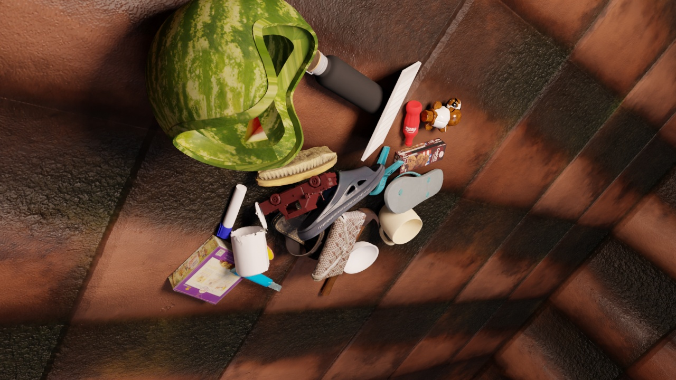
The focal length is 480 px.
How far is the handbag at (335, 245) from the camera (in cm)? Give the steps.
Edge pixels: (350, 211), (321, 280)
True size across the view ~ 18.9 cm
Apparent size = sqrt((350 - 321)**2 + (280 - 211)**2) = 75 px
Depth = focal length * true size / apparent size = 480 * 18.9 / 75 = 121.0 cm
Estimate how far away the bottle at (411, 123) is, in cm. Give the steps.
Edge pixels: (415, 100), (407, 146)
True size across the view ~ 11.2 cm
Apparent size = sqrt((415 - 407)**2 + (146 - 100)**2) = 47 px
Depth = focal length * true size / apparent size = 480 * 11.2 / 47 = 114.4 cm
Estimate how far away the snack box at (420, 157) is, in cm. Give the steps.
Edge pixels: (393, 161), (446, 144)
True size across the view ~ 14.2 cm
Apparent size = sqrt((446 - 393)**2 + (161 - 144)**2) = 56 px
Depth = focal length * true size / apparent size = 480 * 14.2 / 56 = 121.7 cm
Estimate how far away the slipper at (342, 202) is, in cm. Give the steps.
Edge pixels: (297, 235), (383, 165)
True size across the view ~ 25.6 cm
Apparent size = sqrt((383 - 297)**2 + (235 - 165)**2) = 111 px
Depth = focal length * true size / apparent size = 480 * 25.6 / 111 = 110.7 cm
